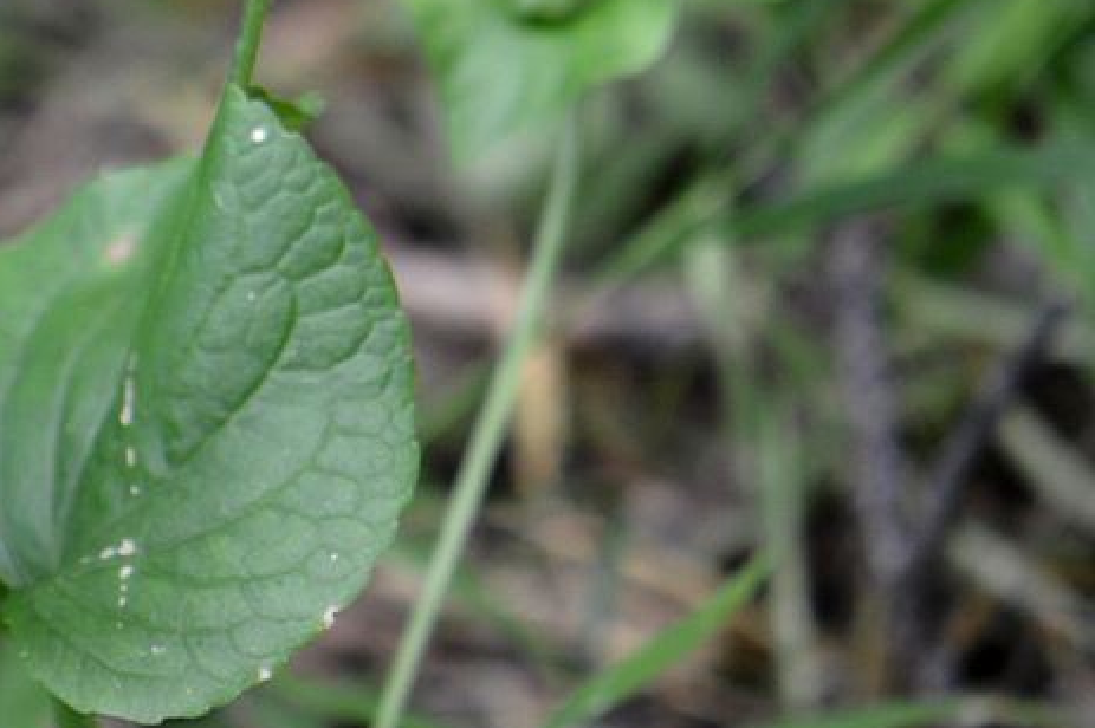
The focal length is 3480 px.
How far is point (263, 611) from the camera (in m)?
0.248
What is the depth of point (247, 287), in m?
0.254
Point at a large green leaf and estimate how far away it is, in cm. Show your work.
Position in the image: (164, 426)
Edge pixels: (10, 629), (346, 195)
Size in the image = √((346 - 10)² + (629 - 195)²) = 549 px
True size ≈ 4.0 cm
Depth = focal length · true size / size in the image = 3480 · 4.0 / 549 = 25.4 cm
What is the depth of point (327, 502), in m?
0.250
